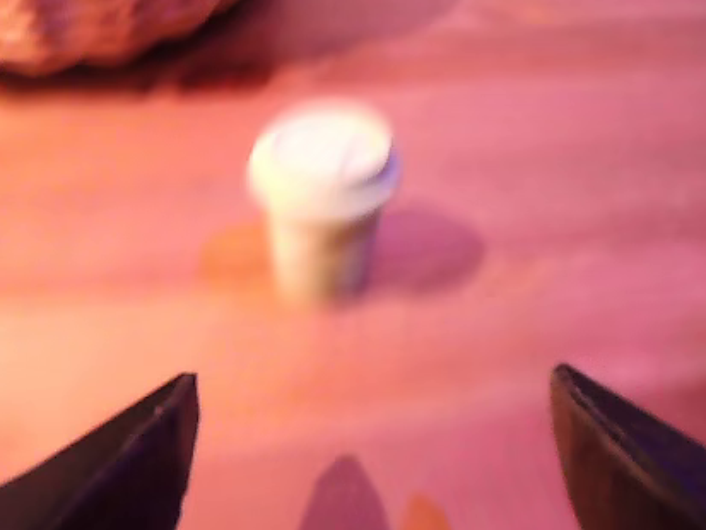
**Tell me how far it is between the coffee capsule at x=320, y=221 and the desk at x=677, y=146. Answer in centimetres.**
15.2

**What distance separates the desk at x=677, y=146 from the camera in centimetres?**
26.6

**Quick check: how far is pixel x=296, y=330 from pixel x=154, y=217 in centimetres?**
5.9

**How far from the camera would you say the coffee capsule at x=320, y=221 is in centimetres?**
17.5

